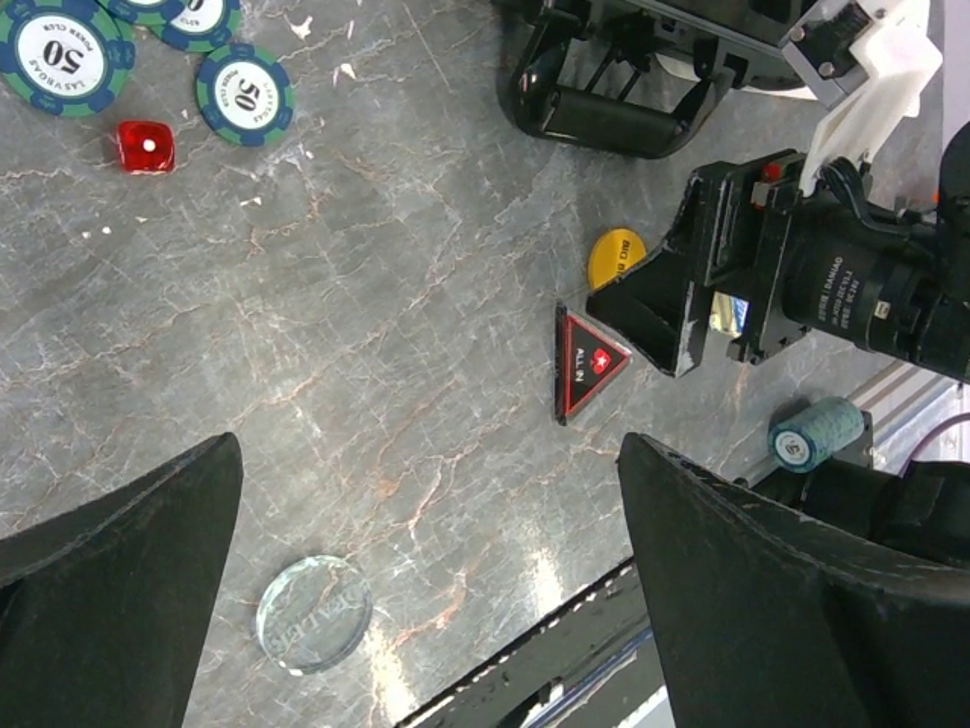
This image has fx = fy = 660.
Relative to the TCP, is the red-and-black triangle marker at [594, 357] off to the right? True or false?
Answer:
True.
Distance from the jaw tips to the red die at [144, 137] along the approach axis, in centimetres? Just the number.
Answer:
14.1
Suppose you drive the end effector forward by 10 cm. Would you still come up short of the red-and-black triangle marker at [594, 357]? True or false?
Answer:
True.
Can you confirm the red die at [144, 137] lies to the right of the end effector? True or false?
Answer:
False.
